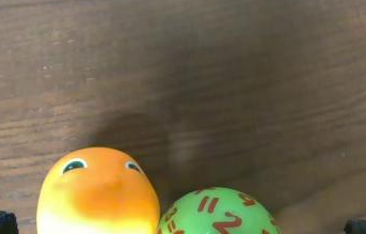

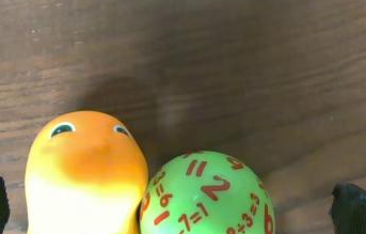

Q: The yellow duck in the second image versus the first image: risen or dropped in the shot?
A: Risen
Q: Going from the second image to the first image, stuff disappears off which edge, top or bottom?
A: Bottom
